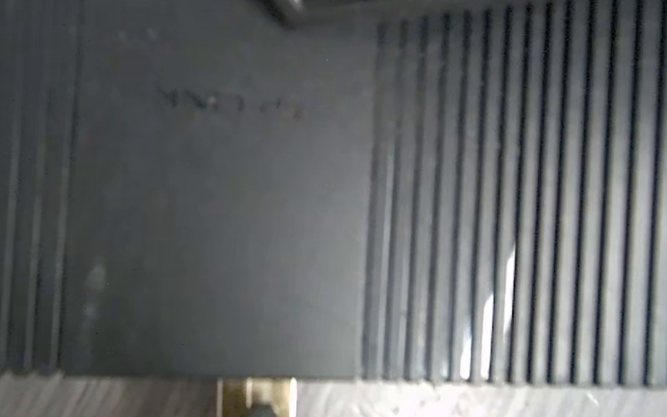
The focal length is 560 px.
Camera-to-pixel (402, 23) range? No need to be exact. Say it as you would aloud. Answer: Eighty millimetres
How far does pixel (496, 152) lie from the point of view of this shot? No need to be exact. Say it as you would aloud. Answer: Eighty-five millimetres
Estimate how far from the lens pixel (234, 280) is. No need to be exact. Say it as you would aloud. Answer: Seventy-five millimetres
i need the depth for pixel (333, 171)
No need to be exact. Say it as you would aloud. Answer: Seventy-nine millimetres
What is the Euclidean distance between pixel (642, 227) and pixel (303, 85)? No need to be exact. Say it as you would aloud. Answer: Fifty-five millimetres
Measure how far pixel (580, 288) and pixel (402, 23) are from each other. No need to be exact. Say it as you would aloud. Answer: Forty-five millimetres
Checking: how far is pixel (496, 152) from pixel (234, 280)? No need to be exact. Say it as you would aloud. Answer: Forty-two millimetres
